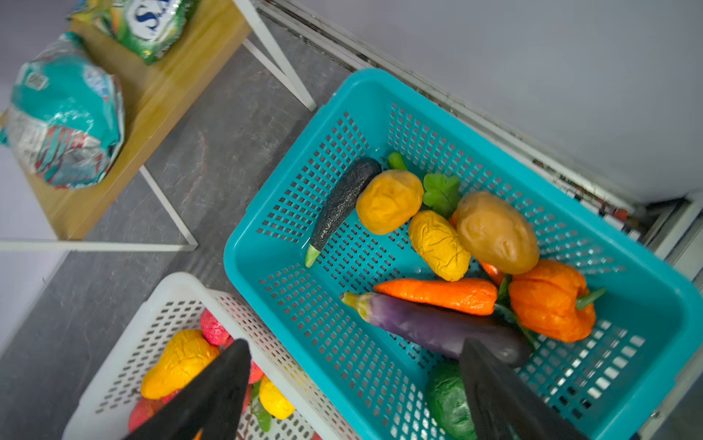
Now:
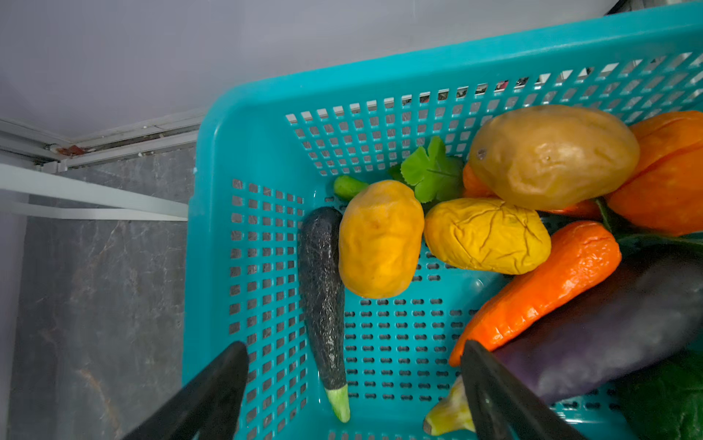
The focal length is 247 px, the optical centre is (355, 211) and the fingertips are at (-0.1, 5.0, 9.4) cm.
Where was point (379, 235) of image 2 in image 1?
[389, 196]
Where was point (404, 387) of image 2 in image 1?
[344, 279]
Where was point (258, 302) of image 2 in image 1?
[314, 175]
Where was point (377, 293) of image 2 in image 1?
[366, 223]
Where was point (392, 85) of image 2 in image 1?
[448, 134]
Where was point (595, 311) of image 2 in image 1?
[455, 320]
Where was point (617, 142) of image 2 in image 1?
[519, 249]
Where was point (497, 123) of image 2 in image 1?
[483, 195]
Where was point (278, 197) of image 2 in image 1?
[358, 135]
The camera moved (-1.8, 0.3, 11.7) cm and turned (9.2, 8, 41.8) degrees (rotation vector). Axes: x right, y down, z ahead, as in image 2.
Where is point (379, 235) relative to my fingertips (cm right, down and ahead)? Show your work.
Match in image 1: (389, 196)
Lens distortion: small
Without the rotation = (389, 196) rotated by (-9.2, -8, -41.8) degrees = (353, 226)
Shift in x = 353 − 379 = -26 px
Pixels from centre = 353 − 355 = -2 px
Depth = (focal length × move right − pixels from centre × move ahead) ÷ shift = (247 × (-1.8) − (-2) × 11.7) ÷ (-26) = (-444.6 − (-23.4)) ÷ (-26) = -421.2 ÷ (-26) = 16.2 cm
Right of the camera ≈ 1.6 cm
Down from the camera ≈ 1.4 cm
Offset = (right, down, depth) − fingertips = (1.6, 1.4, 16.2) − (-0.1, 5.0, 9.4) = (1.7, -3.6, 6.8) cm
If I closed now, would that point be between the fingertips? no
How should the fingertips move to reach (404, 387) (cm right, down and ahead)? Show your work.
Match in image 1: (344, 279)
Lens distortion: small, but non-square pixels can throw off triangulation
Depth ≈ 20.6 cm
Right of the camera ≈ 4.1 cm
Down from the camera ≈ 13.8 cm
Offset = (right, down, depth) − fingertips = (4.1, 13.8, 20.6) − (-0.1, 5.0, 9.4) = (4.2, 8.8, 11.2) cm
If I closed now, would that point be between the fingertips? no
